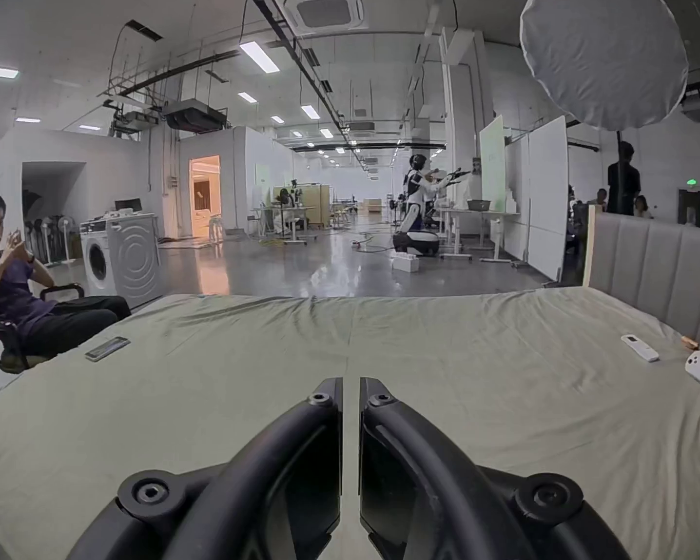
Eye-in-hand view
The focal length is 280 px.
The actual distance between the spot at pixel [170, 108] and the spot at pixel [506, 263] is close to 7.74 metres.
The camera sees the spot at pixel [506, 263] at a depth of 3.62 metres.
Going straight from the spot at pixel [512, 380] to the spot at pixel [534, 179] covers 3.32 metres.
Relative to the camera, the spot at pixel [480, 212] sits at a depth of 3.61 metres.
